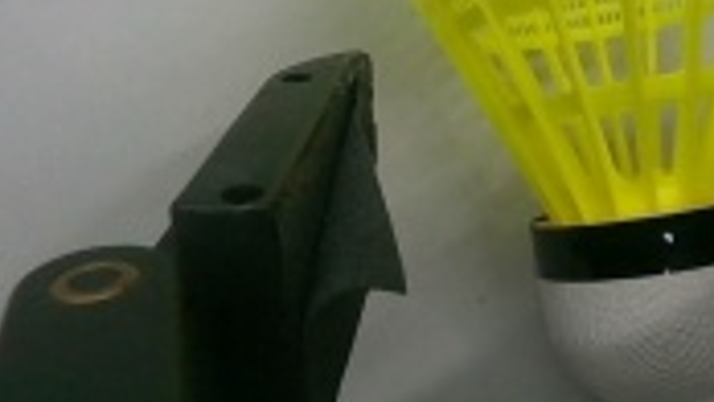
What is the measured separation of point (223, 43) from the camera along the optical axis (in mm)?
127

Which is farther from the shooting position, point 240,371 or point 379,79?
point 379,79

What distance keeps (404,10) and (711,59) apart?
0.177 ft

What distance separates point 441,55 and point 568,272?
0.04 metres

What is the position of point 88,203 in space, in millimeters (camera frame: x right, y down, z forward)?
(-33, 0, 123)

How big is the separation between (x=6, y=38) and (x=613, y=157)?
8.5 cm

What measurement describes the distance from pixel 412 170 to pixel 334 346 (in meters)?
0.04

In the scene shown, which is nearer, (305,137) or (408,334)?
(305,137)

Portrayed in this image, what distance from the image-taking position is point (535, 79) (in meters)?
0.09

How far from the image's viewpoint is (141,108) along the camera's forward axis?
0.411ft

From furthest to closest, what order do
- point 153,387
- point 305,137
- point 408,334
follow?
point 408,334 → point 305,137 → point 153,387

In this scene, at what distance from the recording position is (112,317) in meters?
0.07

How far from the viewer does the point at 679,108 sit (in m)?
0.08

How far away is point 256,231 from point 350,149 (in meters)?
0.02

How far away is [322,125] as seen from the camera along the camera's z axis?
88 millimetres

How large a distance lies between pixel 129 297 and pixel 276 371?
1.3cm

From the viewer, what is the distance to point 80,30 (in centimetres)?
12.9

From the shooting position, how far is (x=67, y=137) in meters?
0.12

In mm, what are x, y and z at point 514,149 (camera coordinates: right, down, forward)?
(16, -5, 91)

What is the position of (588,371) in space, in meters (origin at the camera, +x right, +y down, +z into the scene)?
(0.025, 0.019, 0.095)

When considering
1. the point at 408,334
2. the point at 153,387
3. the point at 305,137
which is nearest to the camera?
the point at 153,387

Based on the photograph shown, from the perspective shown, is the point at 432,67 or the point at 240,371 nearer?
the point at 240,371

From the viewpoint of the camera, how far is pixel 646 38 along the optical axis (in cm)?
7.9
